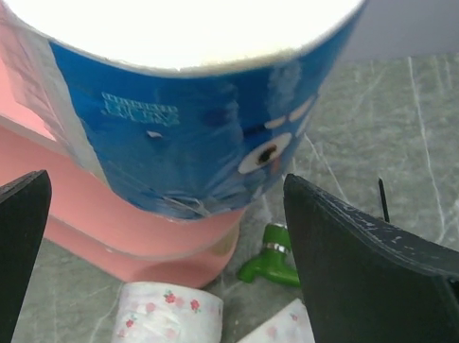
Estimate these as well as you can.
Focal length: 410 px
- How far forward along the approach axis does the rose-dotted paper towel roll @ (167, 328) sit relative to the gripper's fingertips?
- I'd say 20 millimeters.
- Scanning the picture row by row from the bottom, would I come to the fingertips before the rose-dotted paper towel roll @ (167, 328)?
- No.
